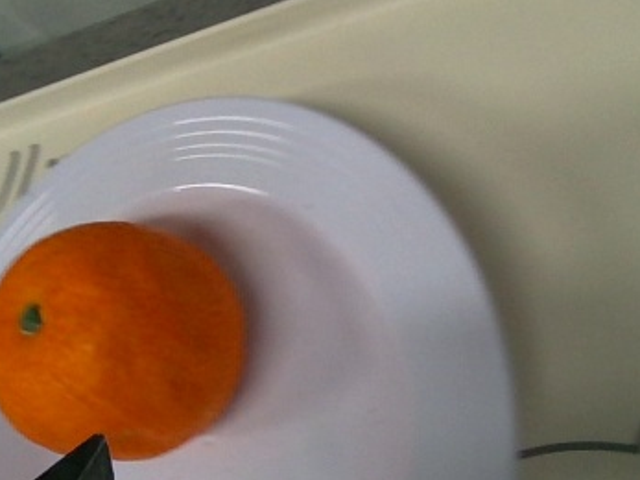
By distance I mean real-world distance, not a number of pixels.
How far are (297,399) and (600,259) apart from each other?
0.333ft

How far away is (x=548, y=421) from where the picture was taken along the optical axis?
0.648 ft

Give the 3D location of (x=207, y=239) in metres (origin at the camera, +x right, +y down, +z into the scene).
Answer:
(-0.040, 0.000, 0.265)

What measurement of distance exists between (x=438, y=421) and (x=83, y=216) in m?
0.158

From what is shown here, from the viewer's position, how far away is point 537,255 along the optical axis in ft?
0.701

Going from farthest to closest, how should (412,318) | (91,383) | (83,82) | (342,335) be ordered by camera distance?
(83,82) > (342,335) > (412,318) > (91,383)

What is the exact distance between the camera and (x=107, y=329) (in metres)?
0.187

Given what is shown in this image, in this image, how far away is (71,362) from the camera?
187 mm

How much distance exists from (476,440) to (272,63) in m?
0.163

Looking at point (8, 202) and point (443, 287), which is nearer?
point (443, 287)

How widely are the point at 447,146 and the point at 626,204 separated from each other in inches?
2.33

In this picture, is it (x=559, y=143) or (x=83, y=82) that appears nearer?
(x=559, y=143)

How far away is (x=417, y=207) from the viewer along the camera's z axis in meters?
0.211

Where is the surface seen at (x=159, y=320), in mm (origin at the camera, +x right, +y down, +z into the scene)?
(-42, 21, 191)

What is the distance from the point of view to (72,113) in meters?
0.330

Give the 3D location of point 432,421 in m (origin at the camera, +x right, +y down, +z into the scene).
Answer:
(0.031, 0.050, 0.199)

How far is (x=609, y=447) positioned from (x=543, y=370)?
27 millimetres

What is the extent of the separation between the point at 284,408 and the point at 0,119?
0.681 feet

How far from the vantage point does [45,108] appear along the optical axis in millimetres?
336

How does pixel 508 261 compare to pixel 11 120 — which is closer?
pixel 508 261

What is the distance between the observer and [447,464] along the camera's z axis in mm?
193

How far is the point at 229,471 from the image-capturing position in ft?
0.775

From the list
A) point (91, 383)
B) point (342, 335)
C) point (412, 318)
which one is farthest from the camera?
point (342, 335)
